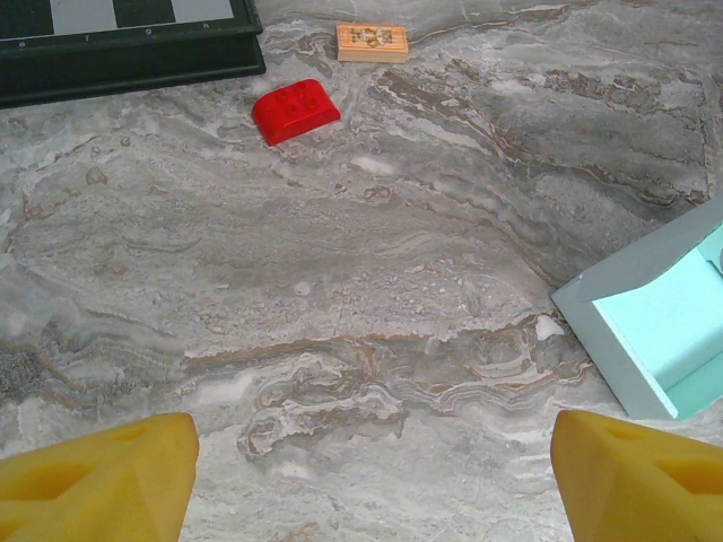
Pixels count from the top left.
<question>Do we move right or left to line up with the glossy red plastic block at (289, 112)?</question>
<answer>left</answer>
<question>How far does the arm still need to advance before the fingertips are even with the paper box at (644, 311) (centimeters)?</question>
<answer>22.5 cm</answer>
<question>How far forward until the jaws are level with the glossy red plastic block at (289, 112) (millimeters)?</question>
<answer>282 mm</answer>
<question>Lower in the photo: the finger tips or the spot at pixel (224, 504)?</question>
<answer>the spot at pixel (224, 504)</answer>
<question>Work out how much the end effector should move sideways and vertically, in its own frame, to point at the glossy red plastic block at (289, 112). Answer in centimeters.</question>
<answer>left: 6.3 cm, up: 3.7 cm</answer>
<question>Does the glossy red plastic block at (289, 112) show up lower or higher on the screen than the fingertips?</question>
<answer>higher</answer>
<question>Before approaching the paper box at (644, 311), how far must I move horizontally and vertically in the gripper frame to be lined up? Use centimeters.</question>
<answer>right: 20.9 cm, down: 10.1 cm</answer>
